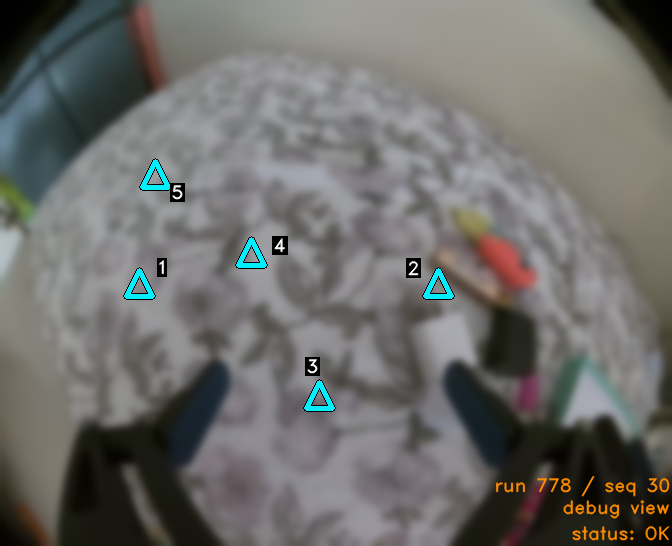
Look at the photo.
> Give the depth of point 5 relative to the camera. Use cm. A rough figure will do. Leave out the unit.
25
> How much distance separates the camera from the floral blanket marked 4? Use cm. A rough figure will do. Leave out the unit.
21
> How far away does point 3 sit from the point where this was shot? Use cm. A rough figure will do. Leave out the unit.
17
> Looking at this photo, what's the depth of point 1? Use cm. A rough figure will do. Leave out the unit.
20
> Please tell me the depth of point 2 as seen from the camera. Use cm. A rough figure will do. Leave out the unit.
21
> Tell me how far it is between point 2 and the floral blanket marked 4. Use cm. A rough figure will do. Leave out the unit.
16
